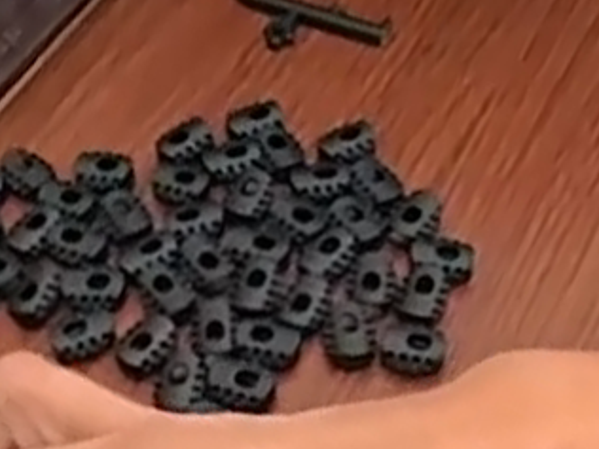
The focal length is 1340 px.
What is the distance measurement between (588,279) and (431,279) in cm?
5.6

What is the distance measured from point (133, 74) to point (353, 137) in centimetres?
10.3

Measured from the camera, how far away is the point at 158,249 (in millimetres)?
472

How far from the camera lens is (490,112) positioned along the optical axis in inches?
20.33

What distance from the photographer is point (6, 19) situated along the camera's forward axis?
517 mm

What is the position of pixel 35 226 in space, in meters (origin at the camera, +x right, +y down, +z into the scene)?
(-0.095, 0.001, 0.481)

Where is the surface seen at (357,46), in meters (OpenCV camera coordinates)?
(0.023, -0.072, 0.537)

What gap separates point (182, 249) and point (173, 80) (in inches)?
3.83

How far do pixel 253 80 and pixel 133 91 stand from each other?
0.049 m

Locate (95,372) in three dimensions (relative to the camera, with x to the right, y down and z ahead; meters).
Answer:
(-0.068, 0.049, 0.448)

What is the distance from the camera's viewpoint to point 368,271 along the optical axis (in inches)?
18.17

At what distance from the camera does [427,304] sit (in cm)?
45.3

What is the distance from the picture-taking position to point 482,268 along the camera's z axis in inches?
18.34

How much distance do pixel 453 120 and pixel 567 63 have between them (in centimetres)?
5.3

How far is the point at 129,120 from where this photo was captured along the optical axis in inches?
20.94

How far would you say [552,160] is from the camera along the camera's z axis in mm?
503

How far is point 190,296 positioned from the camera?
18.14 inches
